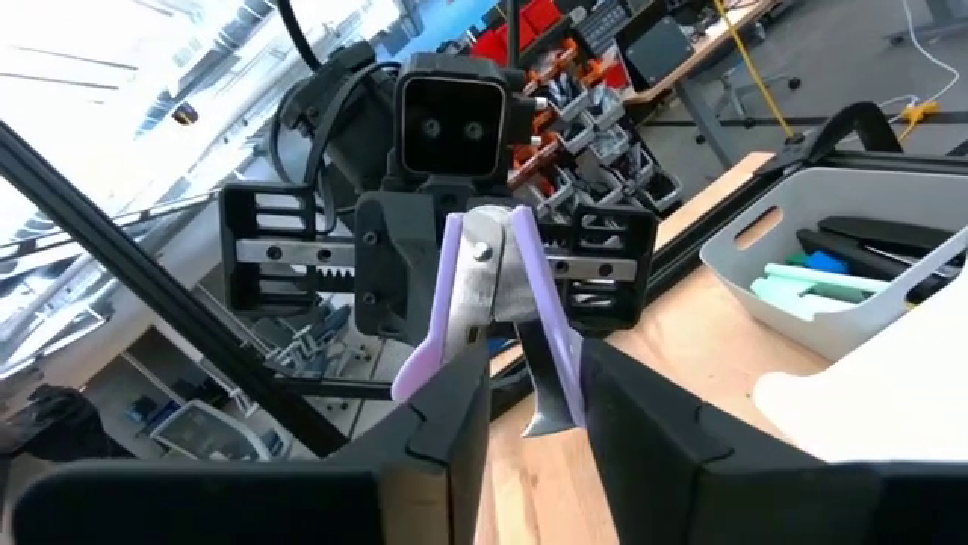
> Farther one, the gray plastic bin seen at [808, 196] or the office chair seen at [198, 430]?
The office chair.
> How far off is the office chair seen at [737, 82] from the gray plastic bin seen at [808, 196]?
Approximately 3573 mm.
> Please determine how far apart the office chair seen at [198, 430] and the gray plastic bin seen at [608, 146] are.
Approximately 2941 mm.
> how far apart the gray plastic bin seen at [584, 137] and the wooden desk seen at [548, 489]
Approximately 1847 mm.
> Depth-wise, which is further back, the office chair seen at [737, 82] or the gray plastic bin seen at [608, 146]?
The office chair.
